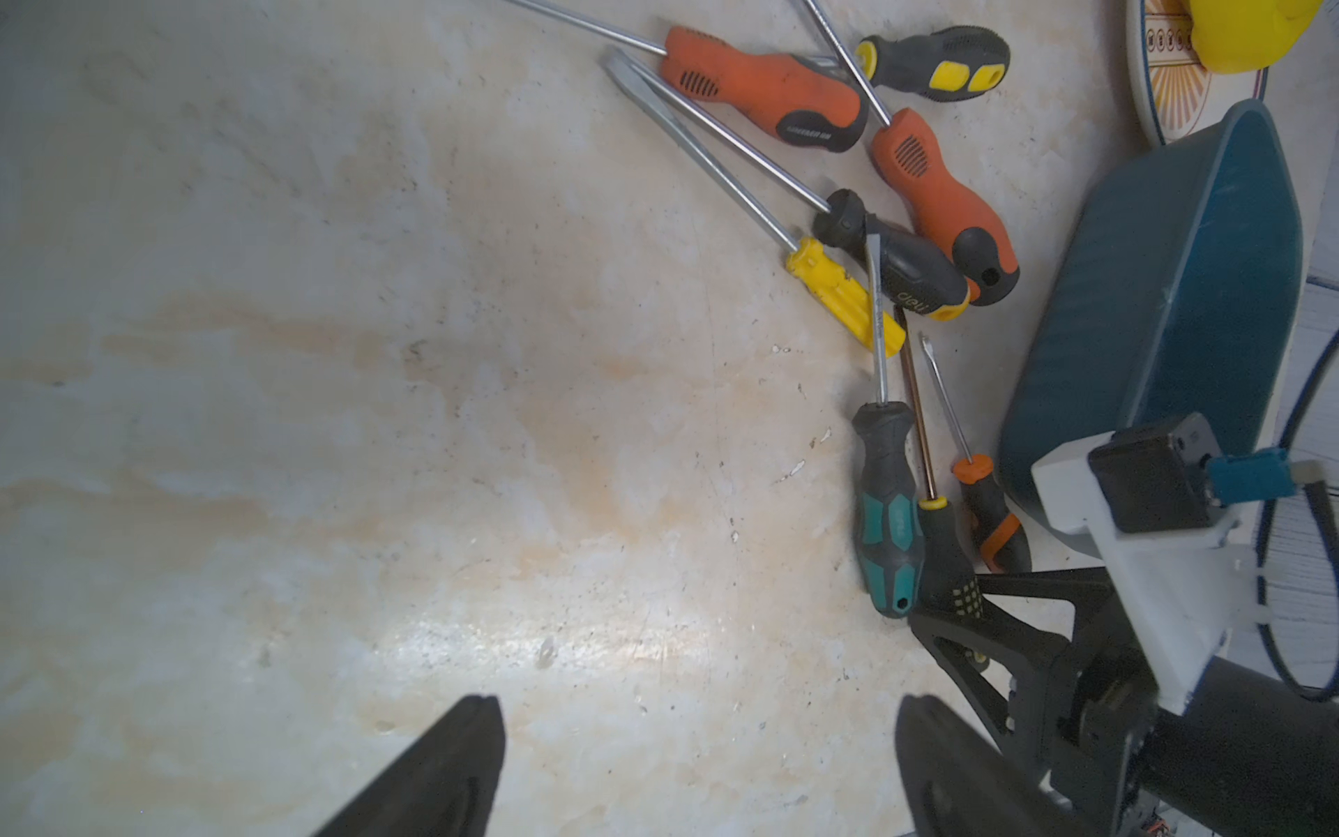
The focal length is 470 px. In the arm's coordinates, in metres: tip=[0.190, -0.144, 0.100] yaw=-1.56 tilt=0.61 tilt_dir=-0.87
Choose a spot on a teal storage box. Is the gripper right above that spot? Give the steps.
Teal storage box: pixel (1141, 318)
Spot straight below the gripper: (569, 564)
Gap right in the image: about 0.273 m
Gap up in the image: about 0.093 m
Image right, in the arm's axes = (cos(yaw), sin(yaw)) = (cos(-1.56), sin(-1.56)) = (0.011, -1.000)
Image up, in the arm's axes = (-sin(yaw), cos(yaw)) = (1.000, 0.011)
Move = gap right * image right + gap up * image up = 0.273 * (0.011, -1.000) + 0.093 * (1.000, 0.011) = (0.096, -0.272) m
Target = tip + move = (0.190, -0.144) + (0.096, -0.272) = (0.286, -0.416) m
Distance to move = sqrt(0.096^2 + (-0.272)^2) = 0.288 m
Lined up (within 0.02 m)? 0.288 >= 0.02, so no
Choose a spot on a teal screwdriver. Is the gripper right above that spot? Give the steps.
Teal screwdriver: pixel (890, 545)
Spot straight below the gripper: (569, 564)
Gap right in the image: about 0.139 m
Gap up in the image: about -0.007 m, ignoring height (the point only appears above the landing spot because of the viewpoint)
Image right, in the arm's axes = (cos(yaw), sin(yaw)) = (cos(-1.56), sin(-1.56)) = (0.011, -1.000)
Image up, in the arm's axes = (-sin(yaw), cos(yaw)) = (1.000, 0.011)
Move = gap right * image right + gap up * image up = 0.139 * (0.011, -1.000) + (-0.007) * (1.000, 0.011) = (-0.005, -0.139) m
Target = tip + move = (0.190, -0.144) + (-0.005, -0.139) = (0.185, -0.283) m
Distance to move = sqrt((-0.005)^2 + (-0.139)^2) = 0.139 m
Lined up (within 0.02 m)? 0.139 >= 0.02, so no
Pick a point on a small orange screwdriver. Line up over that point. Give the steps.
Small orange screwdriver: pixel (959, 222)
Spot straight below the gripper: (569, 564)
Gap right in the image: about 0.176 m
Gap up in the image: about 0.132 m
Image right, in the arm's axes = (cos(yaw), sin(yaw)) = (cos(-1.56), sin(-1.56)) = (0.011, -1.000)
Image up, in the arm's axes = (-sin(yaw), cos(yaw)) = (1.000, 0.011)
Move = gap right * image right + gap up * image up = 0.176 * (0.011, -1.000) + 0.132 * (1.000, 0.011) = (0.134, -0.175) m
Target = tip + move = (0.190, -0.144) + (0.134, -0.175) = (0.324, -0.319) m
Distance to move = sqrt(0.134^2 + (-0.175)^2) = 0.220 m
Lined up before the move (within 0.02 m)? 0.220 >= 0.02, so no
